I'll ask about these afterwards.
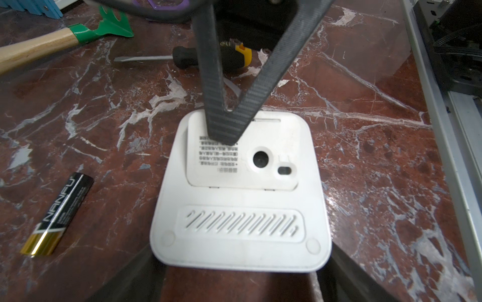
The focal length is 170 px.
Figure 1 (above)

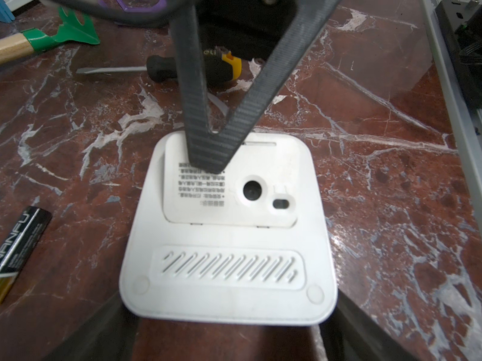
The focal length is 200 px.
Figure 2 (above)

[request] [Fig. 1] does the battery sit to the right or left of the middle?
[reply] left
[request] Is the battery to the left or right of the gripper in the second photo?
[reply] left
